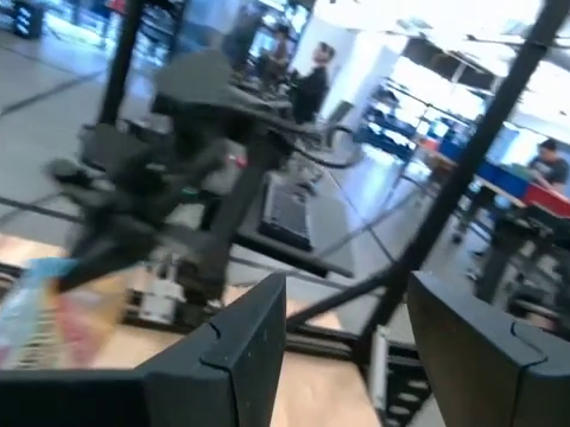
Who is nearer to the camera, the surface at (76, 21) or the surface at (457, 400)? Use a full sentence. Answer: Measured from the camera, the closer of the surface at (76, 21) and the surface at (457, 400) is the surface at (457, 400).
So is the surface at (296, 396) further from the camera than 40 cm, would you say? Answer: Yep
How far away does the surface at (291, 355) sit from the point where this was shot? Use a full sentence. Answer: The distance between the camera and the surface at (291, 355) comes out to 74.7 cm.
Camera distance of the surface at (19, 262)? Use a full sentence. Answer: In this image, the depth of the surface at (19, 262) is roughly 68.9 cm.
